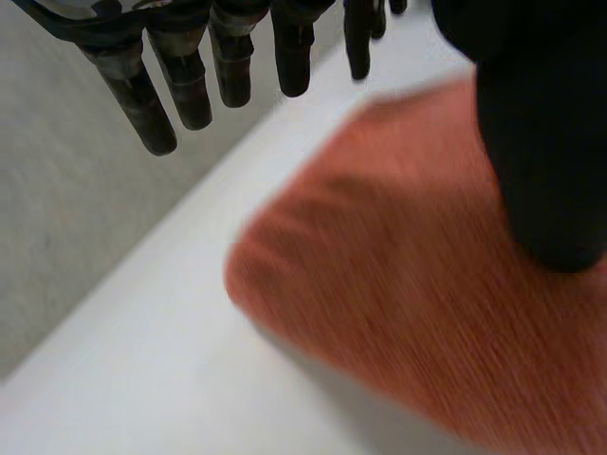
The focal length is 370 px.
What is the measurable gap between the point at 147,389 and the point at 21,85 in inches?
18.99

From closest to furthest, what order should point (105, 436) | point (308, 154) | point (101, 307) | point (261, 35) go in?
point (105, 436), point (308, 154), point (101, 307), point (261, 35)

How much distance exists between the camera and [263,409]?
205 mm

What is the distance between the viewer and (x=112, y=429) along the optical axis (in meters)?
0.28

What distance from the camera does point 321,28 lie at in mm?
744

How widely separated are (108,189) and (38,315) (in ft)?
0.72

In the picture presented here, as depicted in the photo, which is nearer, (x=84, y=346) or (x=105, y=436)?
(x=105, y=436)

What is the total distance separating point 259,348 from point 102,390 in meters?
0.19

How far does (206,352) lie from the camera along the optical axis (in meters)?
0.28

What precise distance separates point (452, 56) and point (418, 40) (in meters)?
0.12

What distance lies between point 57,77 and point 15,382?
1.435ft

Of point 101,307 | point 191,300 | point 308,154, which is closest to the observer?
point 191,300

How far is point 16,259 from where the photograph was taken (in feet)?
1.78

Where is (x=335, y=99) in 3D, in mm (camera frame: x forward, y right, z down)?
(506, 42, -179)

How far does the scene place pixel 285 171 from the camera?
1.411 ft

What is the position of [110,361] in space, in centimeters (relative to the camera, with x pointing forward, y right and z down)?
(36.2, -19.0, 12.9)

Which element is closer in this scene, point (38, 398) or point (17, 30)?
point (38, 398)

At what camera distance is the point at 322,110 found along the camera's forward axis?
50.8cm

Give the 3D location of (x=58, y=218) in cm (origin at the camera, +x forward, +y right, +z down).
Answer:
(56.2, -37.4, -1.9)

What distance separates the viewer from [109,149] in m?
0.58

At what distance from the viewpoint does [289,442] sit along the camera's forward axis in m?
0.18

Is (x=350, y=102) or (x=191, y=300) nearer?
(x=191, y=300)

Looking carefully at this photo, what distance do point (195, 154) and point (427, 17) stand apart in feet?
1.38
